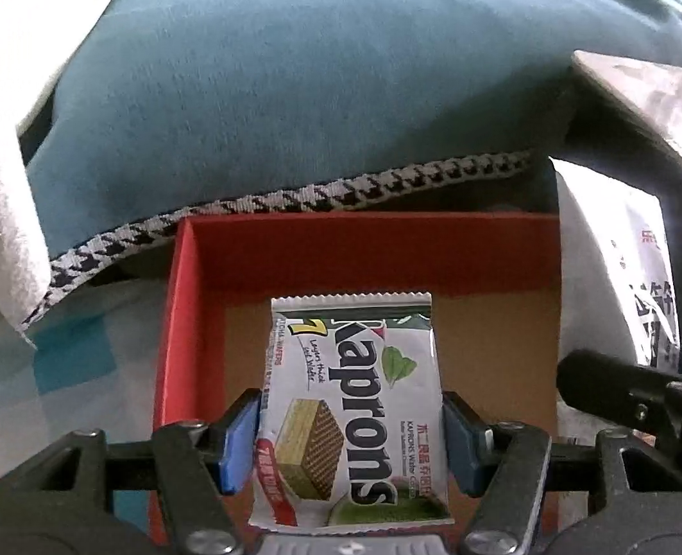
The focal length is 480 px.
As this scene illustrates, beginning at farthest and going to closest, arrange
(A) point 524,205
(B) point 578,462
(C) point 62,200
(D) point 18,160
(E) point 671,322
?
(A) point 524,205, (C) point 62,200, (D) point 18,160, (E) point 671,322, (B) point 578,462

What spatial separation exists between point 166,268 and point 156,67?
0.135 m

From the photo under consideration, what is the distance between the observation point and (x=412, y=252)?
283mm

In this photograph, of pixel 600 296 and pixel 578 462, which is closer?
pixel 578 462

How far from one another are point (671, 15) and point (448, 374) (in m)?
0.518

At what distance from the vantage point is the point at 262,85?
0.236 m

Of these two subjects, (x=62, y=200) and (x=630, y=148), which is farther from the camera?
(x=630, y=148)

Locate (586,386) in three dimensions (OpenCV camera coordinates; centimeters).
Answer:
(6.9, 3.0, 11.8)

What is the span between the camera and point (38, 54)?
0.203 m

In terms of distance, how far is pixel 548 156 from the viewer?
0.334 metres

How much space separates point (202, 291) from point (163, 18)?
17.7cm

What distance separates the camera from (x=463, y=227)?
0.274 m

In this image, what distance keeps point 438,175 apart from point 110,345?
9.35 inches

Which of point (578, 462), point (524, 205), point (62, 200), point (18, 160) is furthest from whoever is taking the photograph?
point (524, 205)

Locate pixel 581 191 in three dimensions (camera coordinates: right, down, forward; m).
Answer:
(0.071, -0.026, 0.126)

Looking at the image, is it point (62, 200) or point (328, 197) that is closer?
point (62, 200)

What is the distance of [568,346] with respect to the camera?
13.0 cm

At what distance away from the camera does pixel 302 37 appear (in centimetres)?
24.4

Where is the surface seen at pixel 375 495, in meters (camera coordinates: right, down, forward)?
(0.008, 0.053, 0.108)

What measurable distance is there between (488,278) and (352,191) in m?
0.107

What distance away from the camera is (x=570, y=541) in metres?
0.053

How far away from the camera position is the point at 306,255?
0.278 metres

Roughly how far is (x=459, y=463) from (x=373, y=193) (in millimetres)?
204
